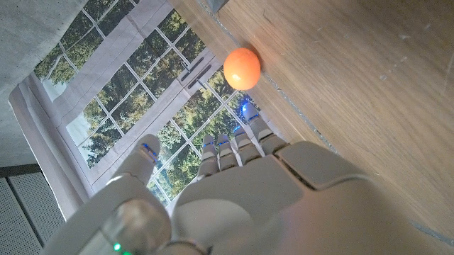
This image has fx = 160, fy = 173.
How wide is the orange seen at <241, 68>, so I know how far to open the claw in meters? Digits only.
0.071
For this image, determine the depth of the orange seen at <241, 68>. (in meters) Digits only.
0.297
